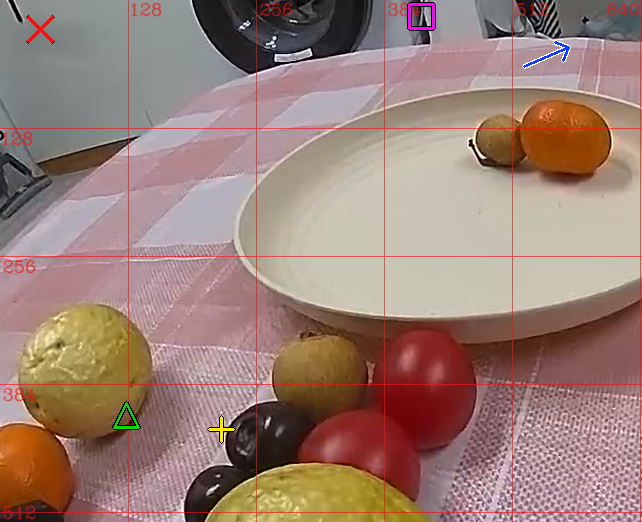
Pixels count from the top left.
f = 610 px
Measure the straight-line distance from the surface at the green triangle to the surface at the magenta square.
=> 136.2 cm
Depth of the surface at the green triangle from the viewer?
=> 19.4 cm
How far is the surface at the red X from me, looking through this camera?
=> 191.8 cm
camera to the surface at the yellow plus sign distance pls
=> 19.1 cm
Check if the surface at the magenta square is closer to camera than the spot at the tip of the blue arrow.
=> no
